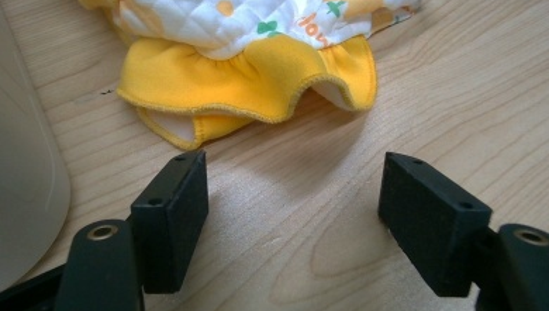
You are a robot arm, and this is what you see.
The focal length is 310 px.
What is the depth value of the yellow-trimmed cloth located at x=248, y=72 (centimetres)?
11.3cm.

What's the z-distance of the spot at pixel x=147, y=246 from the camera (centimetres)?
6.6cm.

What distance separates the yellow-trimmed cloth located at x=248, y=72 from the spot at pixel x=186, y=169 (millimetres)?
50mm.

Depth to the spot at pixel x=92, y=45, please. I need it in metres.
0.146m.

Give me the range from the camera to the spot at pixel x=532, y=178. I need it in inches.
4.6in.

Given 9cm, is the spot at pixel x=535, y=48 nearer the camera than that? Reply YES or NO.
NO.

